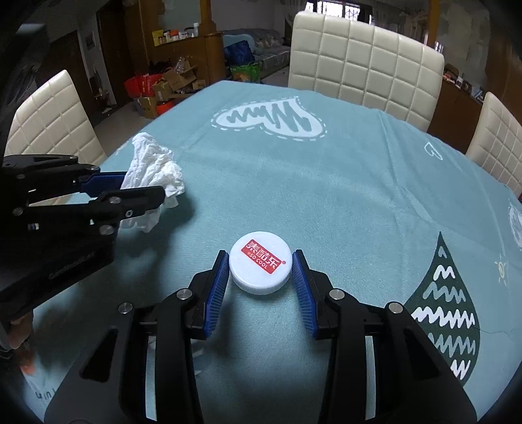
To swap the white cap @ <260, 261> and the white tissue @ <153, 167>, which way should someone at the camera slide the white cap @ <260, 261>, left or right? left
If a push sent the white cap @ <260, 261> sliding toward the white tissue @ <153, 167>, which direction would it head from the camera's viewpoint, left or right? left
